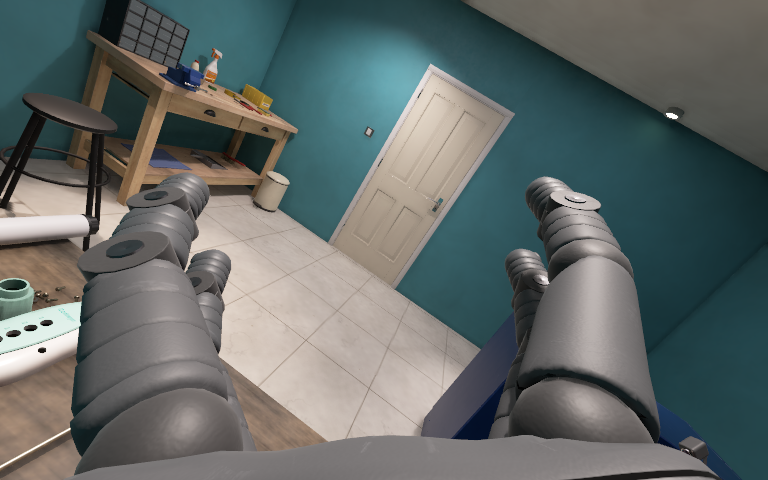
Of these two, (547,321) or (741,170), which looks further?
(741,170)

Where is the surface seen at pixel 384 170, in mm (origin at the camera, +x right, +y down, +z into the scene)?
(5, -708, 3039)

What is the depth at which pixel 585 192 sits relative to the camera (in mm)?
2651

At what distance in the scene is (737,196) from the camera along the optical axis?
2.405 metres

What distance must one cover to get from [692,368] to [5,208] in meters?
4.544

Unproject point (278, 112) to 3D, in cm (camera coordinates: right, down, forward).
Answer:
(-113.0, -136.6, 319.7)

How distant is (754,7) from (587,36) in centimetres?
90.3

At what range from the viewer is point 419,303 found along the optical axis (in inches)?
125.69

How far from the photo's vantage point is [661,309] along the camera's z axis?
8.754 ft

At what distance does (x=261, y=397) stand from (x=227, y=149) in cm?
341.2

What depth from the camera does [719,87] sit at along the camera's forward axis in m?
1.861

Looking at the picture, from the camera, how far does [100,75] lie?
1.867m

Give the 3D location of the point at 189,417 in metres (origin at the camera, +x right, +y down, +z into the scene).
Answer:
(-0.026, 0.024, 0.040)

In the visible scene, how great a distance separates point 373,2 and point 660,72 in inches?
93.76

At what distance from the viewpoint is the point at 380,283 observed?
10.387ft

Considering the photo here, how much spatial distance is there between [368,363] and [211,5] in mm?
2912

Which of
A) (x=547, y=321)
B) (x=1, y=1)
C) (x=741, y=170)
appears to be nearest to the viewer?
(x=547, y=321)

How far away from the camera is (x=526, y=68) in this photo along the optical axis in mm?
2595

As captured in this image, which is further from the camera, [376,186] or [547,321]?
[376,186]

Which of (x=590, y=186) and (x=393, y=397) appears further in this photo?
(x=590, y=186)

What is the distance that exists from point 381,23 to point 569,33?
1.602 metres

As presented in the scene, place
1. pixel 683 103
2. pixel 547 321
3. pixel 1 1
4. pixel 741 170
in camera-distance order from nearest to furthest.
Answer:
pixel 547 321 < pixel 1 1 < pixel 683 103 < pixel 741 170

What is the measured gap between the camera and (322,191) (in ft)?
10.608
